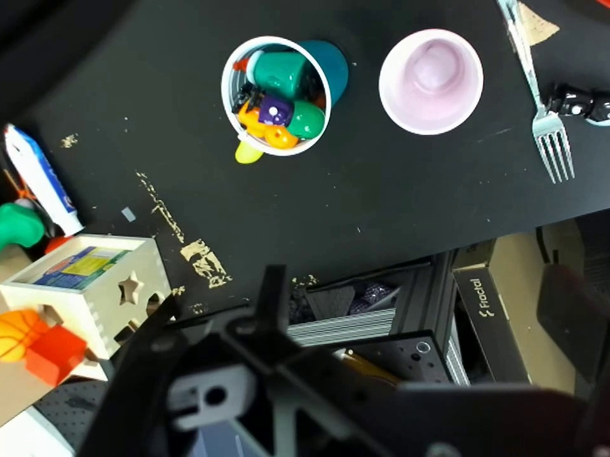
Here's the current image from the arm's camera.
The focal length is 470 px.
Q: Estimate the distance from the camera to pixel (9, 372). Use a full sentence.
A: Measured from the camera, pixel (9, 372) is 72.1 cm away.
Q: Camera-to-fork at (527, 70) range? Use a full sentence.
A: The fork at (527, 70) lies at roughly 41.1 cm from the camera.
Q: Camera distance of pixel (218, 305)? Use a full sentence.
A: Pixel (218, 305) lies at roughly 71.1 cm from the camera.
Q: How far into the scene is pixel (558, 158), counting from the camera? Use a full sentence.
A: Looking through the camera, pixel (558, 158) is about 43.8 cm away.
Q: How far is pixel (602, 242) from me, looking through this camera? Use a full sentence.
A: Pixel (602, 242) has a depth from the camera of 107.6 cm.
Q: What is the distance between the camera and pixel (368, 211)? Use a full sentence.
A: The depth of pixel (368, 211) is 54.0 cm.
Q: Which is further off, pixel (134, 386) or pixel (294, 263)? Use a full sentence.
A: Comparing pixel (294, 263) and pixel (134, 386), the more distant object is pixel (294, 263).
